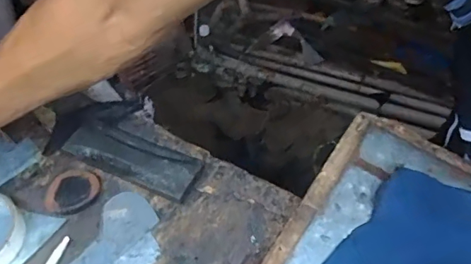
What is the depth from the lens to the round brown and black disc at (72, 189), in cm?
49.5
